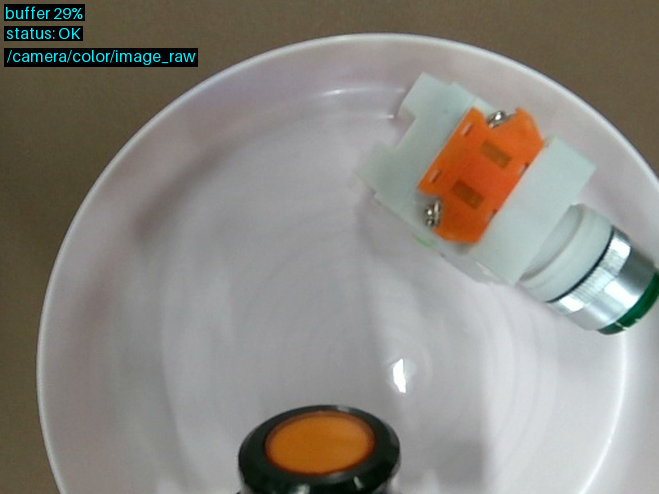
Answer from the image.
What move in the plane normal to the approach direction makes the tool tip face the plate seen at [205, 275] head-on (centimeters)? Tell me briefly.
Approximately 3.4 centimeters to the left and 6.9 centimeters up.

